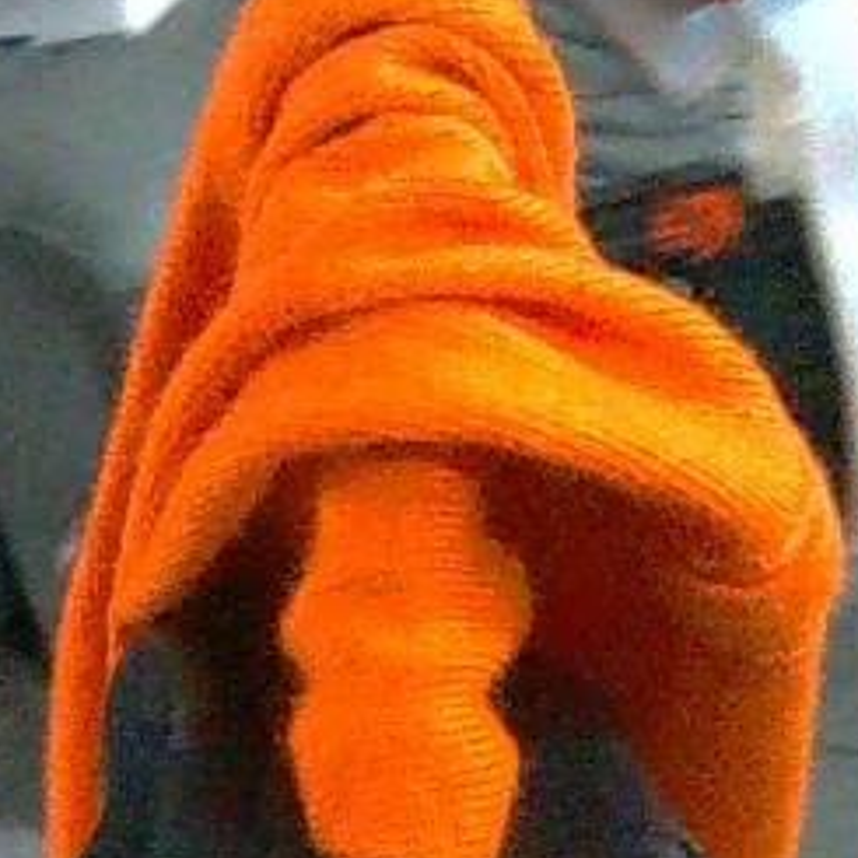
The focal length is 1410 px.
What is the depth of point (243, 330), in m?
0.078
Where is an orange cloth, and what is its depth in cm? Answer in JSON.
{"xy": [404, 404], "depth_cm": 6.9}
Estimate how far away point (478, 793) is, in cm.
6.6
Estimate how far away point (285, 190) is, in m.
0.087
